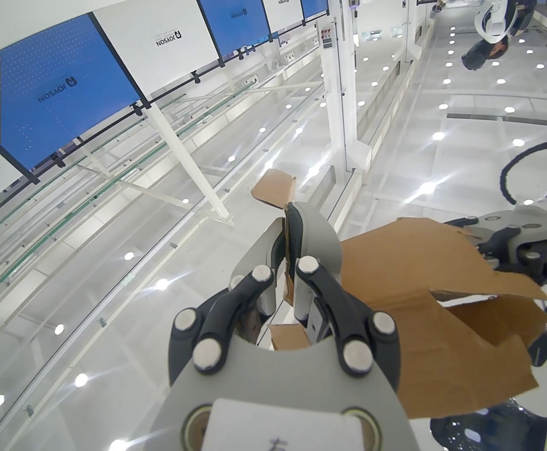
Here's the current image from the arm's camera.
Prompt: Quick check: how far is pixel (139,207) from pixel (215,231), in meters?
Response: 2.03 metres

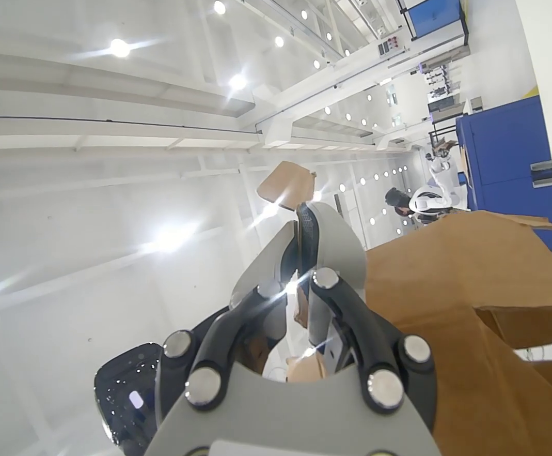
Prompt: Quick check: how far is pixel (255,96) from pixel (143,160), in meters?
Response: 2.63 metres

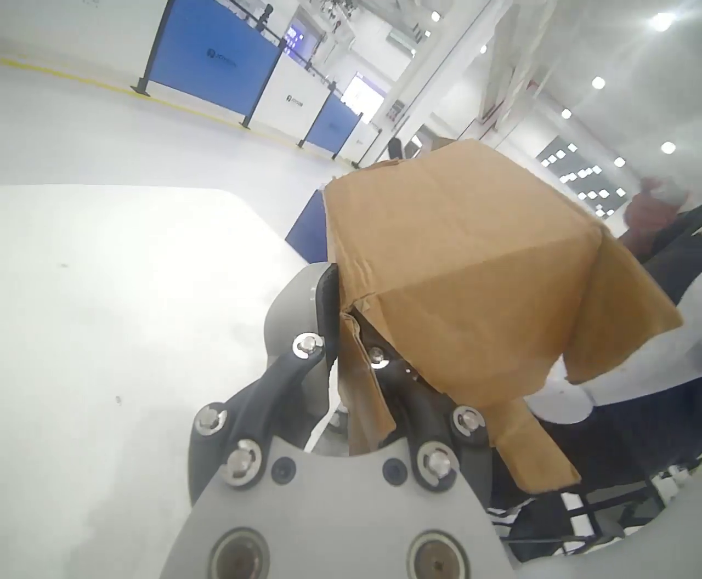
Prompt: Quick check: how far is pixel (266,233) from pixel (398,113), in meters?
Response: 6.00 metres

